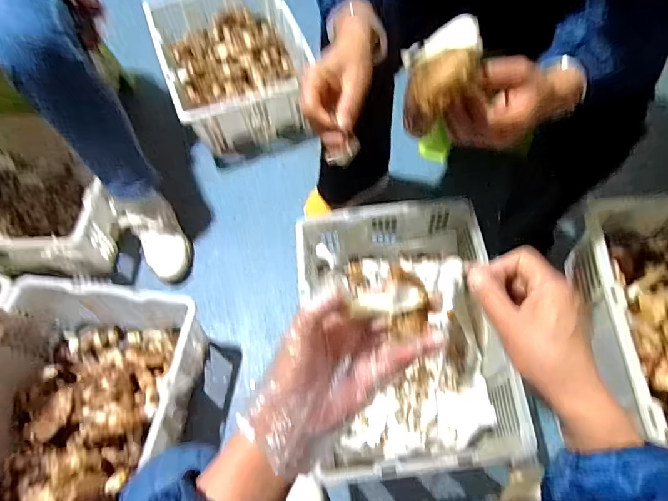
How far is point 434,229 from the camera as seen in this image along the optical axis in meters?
0.937

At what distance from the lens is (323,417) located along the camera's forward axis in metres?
0.347

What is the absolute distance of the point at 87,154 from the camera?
910 millimetres

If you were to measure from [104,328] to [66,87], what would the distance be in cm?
46.6

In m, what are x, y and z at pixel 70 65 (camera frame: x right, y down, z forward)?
(-0.439, -0.308, 0.794)

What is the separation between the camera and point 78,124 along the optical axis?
2.819ft

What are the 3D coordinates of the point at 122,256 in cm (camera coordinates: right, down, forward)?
(-51.4, 1.9, 111.7)

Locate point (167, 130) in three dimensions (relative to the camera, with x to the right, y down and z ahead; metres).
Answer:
(-0.523, -0.377, 1.468)

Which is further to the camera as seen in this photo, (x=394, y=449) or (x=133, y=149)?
(x=133, y=149)

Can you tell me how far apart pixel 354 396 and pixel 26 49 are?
772 millimetres

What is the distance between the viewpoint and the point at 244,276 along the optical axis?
1012 mm

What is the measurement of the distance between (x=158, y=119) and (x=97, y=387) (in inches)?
36.75

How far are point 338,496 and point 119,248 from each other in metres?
0.802

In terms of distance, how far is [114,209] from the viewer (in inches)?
41.73

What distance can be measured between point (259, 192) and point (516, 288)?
2.815 ft

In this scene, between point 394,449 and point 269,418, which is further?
point 394,449

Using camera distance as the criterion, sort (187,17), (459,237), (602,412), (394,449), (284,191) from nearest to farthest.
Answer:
(602,412)
(394,449)
(459,237)
(284,191)
(187,17)

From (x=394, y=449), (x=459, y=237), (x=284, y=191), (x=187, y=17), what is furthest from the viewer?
(x=187, y=17)

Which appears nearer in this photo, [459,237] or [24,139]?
[459,237]

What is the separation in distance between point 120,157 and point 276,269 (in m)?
0.386

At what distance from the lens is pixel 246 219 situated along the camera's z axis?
3.575ft

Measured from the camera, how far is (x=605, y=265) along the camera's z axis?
60.5 cm

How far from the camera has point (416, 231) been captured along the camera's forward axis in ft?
3.059
